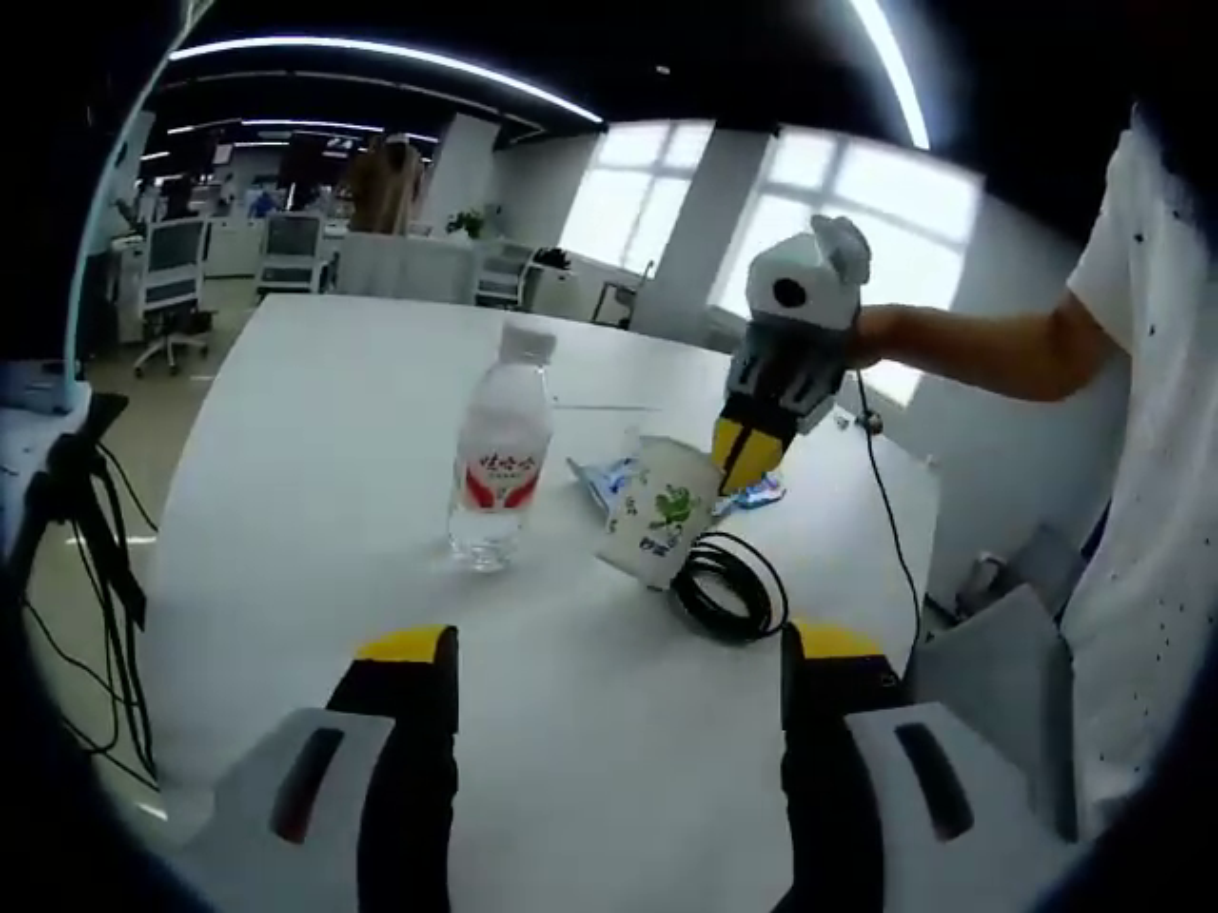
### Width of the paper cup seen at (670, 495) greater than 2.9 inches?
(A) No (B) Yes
(A) No

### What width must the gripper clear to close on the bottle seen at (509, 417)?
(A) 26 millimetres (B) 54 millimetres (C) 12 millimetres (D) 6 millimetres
(B) 54 millimetres

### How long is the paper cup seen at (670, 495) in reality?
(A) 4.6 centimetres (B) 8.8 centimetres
(B) 8.8 centimetres

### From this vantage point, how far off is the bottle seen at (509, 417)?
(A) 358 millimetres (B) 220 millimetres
(B) 220 millimetres

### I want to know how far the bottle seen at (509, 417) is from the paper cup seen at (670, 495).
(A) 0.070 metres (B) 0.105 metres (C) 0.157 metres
(B) 0.105 metres

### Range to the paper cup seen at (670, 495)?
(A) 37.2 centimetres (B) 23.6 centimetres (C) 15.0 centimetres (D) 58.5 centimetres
(B) 23.6 centimetres

